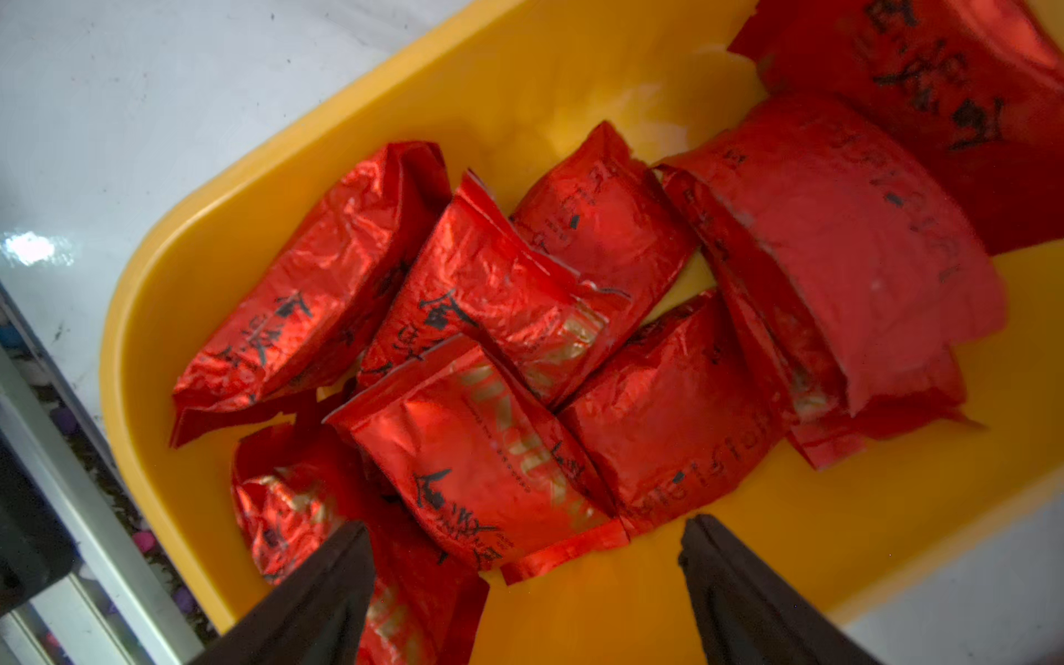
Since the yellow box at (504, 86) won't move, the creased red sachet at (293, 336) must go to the right in the image to meet it.
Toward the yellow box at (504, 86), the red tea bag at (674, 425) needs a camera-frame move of 5.7 cm to the left, 9.2 cm up and 2.7 cm back.
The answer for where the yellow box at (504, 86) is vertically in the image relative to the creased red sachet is up.
